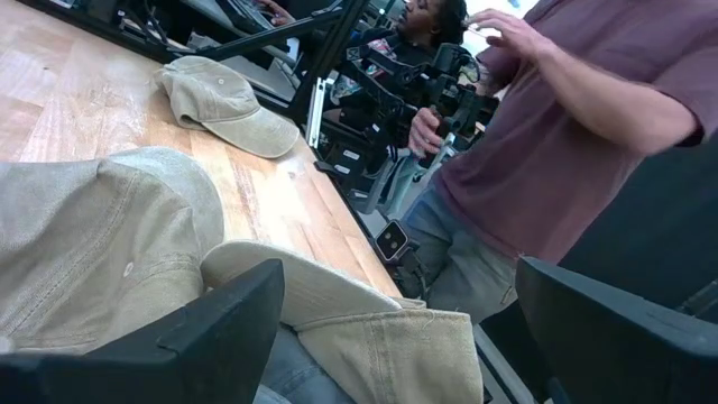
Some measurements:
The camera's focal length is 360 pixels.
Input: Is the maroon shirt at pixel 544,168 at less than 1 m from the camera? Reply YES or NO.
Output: YES
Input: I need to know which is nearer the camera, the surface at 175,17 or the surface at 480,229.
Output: the surface at 480,229
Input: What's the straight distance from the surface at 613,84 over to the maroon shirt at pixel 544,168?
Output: approx. 0.174 m
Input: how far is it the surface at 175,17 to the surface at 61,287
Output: approx. 0.957 m
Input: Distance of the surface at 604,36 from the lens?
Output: approx. 0.609 m
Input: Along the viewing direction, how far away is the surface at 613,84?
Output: approx. 0.548 m
